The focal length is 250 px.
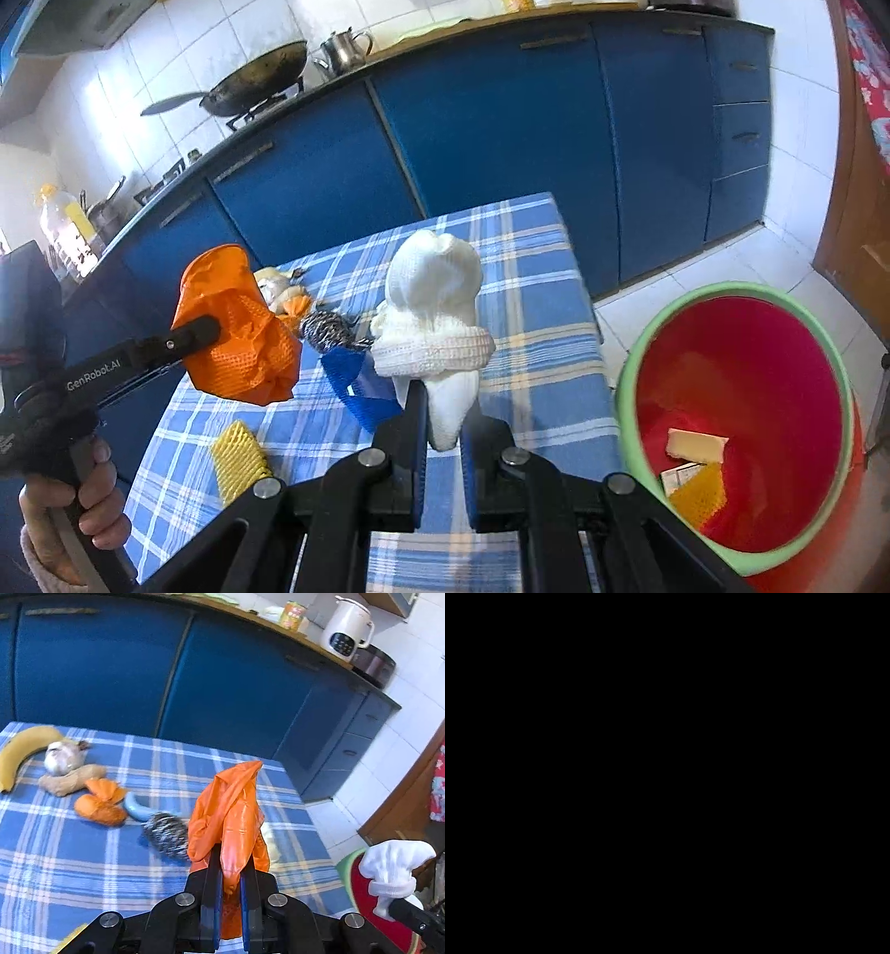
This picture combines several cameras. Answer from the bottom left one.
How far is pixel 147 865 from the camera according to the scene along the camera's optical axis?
23.4cm

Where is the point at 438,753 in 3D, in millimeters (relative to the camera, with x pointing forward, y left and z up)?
(907, -1122, 128)

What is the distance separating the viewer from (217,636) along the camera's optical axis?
1.700ft

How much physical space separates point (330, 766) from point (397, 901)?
1167 mm

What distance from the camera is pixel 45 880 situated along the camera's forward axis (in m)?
0.174

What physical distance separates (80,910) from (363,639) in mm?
1331

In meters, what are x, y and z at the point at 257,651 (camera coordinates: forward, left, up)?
(0.587, -0.088, 0.323)

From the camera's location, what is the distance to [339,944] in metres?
0.056

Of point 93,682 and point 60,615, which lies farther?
point 93,682

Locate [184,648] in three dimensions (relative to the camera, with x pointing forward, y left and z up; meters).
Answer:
(0.509, 0.089, 0.288)

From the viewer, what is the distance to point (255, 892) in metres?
0.079

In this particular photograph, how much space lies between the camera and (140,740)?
1.318 feet

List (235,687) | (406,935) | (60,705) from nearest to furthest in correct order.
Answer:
(406,935) → (60,705) → (235,687)

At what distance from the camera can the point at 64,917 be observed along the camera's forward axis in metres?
0.156

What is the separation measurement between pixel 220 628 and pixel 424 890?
55.06 inches

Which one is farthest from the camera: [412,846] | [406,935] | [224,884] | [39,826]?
[406,935]

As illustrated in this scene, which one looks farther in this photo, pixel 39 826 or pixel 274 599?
pixel 274 599

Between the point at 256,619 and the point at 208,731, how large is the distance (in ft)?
1.136

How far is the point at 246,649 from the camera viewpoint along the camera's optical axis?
0.571m

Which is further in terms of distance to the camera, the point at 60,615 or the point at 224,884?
the point at 60,615

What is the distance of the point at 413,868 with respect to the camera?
0.148 m

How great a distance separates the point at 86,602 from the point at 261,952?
556 millimetres

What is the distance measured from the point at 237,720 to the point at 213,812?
2.105ft
